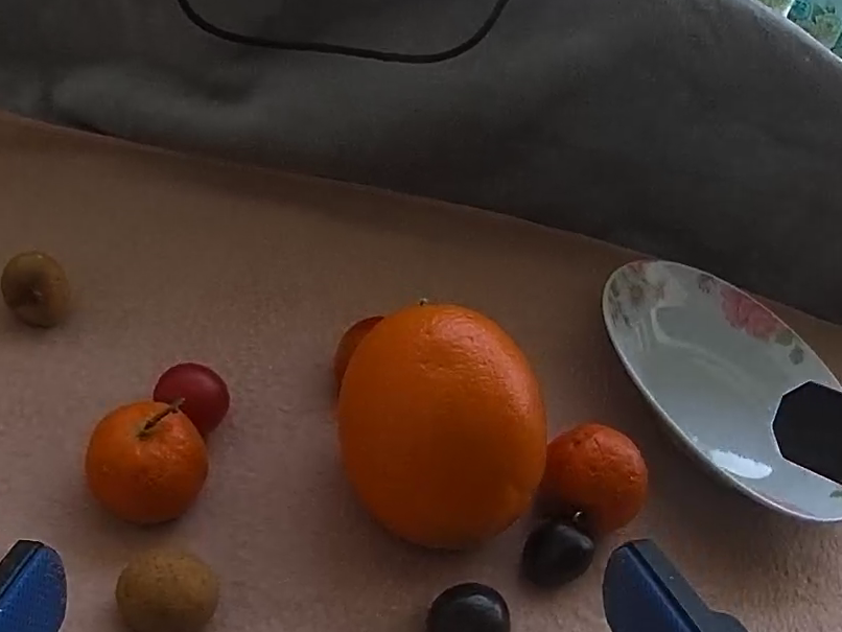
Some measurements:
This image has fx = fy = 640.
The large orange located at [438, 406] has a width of 62 millimeters.
